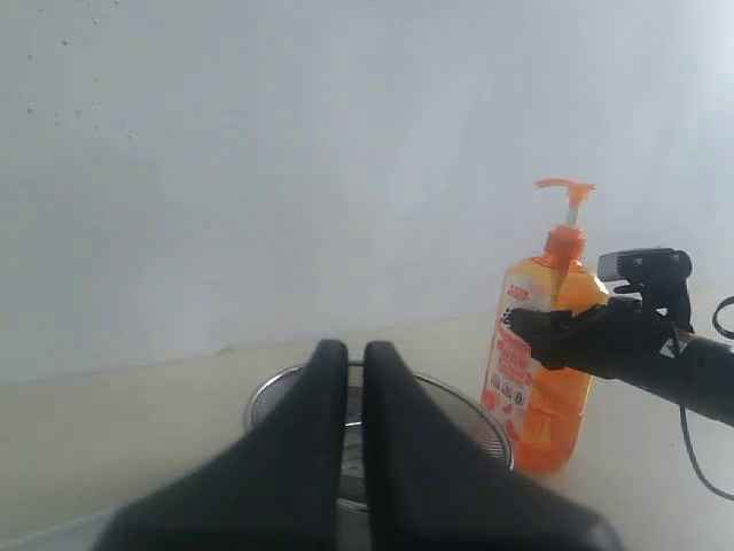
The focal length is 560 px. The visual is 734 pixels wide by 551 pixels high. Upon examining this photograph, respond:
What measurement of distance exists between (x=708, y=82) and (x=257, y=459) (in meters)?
1.419

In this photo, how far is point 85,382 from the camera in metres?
0.585

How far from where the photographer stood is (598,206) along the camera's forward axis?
3.608 feet

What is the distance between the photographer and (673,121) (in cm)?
118.5

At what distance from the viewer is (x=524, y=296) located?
51.3cm

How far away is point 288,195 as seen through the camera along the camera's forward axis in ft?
2.270

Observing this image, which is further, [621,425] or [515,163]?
[515,163]

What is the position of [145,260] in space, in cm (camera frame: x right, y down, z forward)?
(-23.7, 1.1, 61.2)

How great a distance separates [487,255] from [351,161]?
1.116 feet

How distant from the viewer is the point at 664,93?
1132 mm

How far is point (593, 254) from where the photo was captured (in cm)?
113.6

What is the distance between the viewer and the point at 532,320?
0.498 meters

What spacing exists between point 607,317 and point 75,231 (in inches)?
19.55

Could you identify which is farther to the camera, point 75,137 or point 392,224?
point 392,224

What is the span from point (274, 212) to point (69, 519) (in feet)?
1.261

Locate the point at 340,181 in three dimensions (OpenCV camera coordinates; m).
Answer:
(-0.032, -0.087, 0.728)

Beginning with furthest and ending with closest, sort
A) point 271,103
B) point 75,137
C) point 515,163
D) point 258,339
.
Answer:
point 515,163
point 258,339
point 271,103
point 75,137

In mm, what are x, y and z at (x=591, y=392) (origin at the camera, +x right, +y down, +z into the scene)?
(292, 184, 735)

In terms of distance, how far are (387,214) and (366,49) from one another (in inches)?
8.72

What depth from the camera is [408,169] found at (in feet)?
2.587

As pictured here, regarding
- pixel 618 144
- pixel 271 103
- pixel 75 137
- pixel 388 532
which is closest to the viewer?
pixel 388 532

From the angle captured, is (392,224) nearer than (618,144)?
Yes
